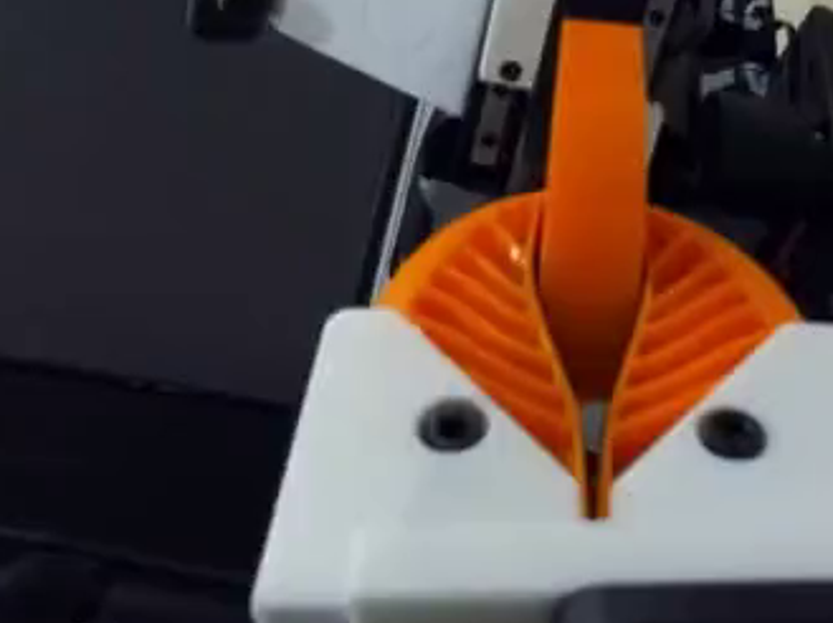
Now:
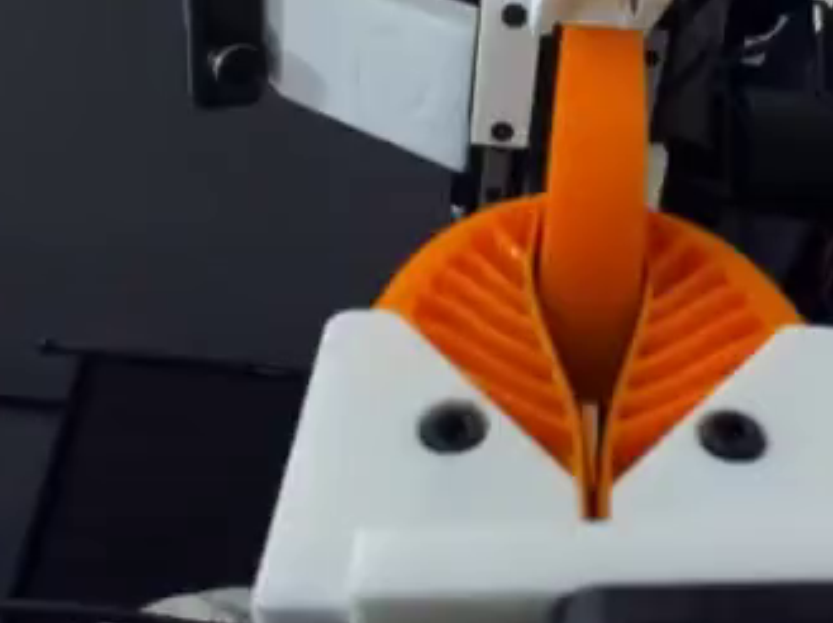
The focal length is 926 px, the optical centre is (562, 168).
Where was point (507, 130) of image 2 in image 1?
[515, 70]
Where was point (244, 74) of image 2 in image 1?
[248, 8]
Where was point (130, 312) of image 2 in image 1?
[25, 318]
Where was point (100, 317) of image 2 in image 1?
out of view
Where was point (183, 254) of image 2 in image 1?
[89, 262]
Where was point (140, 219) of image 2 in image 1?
[47, 222]
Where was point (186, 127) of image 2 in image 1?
[106, 133]
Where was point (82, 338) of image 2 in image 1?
out of view
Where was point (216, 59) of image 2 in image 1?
out of view
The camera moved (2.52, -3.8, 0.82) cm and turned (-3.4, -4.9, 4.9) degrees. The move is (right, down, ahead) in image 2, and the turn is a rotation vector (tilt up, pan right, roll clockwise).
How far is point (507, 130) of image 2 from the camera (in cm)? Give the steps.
In image 1: (515, 70)
Lens distortion: small
Without the rotation = (515, 70) rotated by (3.4, 4.9, -4.9) degrees = (583, 15)
Shift in y = 15 - 130 = -115 px
Pixels from centre = 15 - 168 = -153 px
Depth = (focal length * move down - pixels from centre * move ahead) / shift = (926 * (-3.8) - (-153) * 0.82) / (-115) = (-3518.8 - (-125.46)) / (-115) = -3393.34 / (-115) = 29.5 cm
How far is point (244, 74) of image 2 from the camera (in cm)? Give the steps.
In image 1: (248, 8)
Lens distortion: small
Without the rotation = (248, 8) rotated by (3.4, 4.9, -4.9) degrees = (316, -21)
Shift in y = -21 - 74 = -95 px
Pixels from centre = -21 - 168 = -189 px
Depth = (focal length * move down - pixels from centre * move ahead) / shift = (926 * (-3.8) - (-189) * 0.82) / (-95) = (-3518.8 - (-154.98)) / (-95) = -3363.82 / (-95) = 35.4 cm
